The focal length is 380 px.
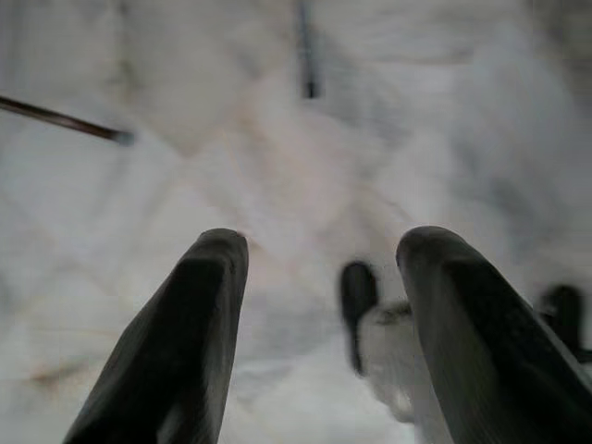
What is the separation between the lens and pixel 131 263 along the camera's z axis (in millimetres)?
726

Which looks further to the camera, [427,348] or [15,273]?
[15,273]

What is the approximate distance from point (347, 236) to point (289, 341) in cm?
20.7

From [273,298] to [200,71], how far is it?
48.5 cm

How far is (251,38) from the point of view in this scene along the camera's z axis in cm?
75.6

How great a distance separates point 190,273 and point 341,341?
24.18 inches

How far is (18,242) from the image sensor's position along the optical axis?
0.796m

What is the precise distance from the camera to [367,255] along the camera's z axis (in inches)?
25.21

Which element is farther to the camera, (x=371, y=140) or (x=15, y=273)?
(x=15, y=273)

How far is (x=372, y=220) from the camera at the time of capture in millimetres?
640

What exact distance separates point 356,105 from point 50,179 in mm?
655

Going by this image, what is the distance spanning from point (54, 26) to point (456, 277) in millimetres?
1039

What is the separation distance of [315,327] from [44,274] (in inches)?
22.73

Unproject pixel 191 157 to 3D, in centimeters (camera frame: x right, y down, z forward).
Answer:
(-20.3, -11.9, 71.5)

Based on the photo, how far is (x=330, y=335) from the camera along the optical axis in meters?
0.645

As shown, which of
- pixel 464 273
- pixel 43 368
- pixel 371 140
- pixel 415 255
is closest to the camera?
pixel 464 273

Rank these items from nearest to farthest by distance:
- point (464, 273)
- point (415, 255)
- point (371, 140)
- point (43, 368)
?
point (464, 273) < point (415, 255) < point (371, 140) < point (43, 368)

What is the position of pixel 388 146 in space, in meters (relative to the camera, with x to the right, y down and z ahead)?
(0.151, -0.126, 0.642)

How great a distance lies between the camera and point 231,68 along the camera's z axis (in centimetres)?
75.7

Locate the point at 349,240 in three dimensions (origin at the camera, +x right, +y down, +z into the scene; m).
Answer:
(0.084, 0.034, 0.644)

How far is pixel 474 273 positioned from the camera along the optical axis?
7.0cm

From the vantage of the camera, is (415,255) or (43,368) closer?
(415,255)

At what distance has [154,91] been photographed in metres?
0.791
